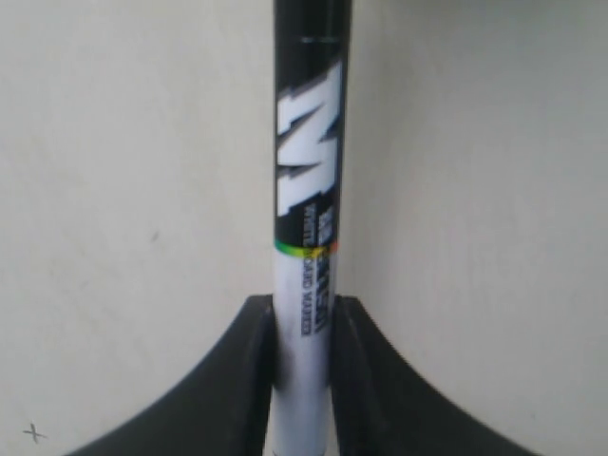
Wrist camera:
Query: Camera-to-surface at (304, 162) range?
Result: It's about 8.8 centimeters away.
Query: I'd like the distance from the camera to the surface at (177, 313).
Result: Roughly 15.2 centimeters from the viewpoint.
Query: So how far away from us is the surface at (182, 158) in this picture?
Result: It's about 13.2 centimeters away.
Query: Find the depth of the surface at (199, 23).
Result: 11.8 centimeters.
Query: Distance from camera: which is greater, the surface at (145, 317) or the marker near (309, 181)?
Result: The farther one is the surface at (145, 317).
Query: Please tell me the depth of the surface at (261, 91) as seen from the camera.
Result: Estimated at 12.3 centimeters.
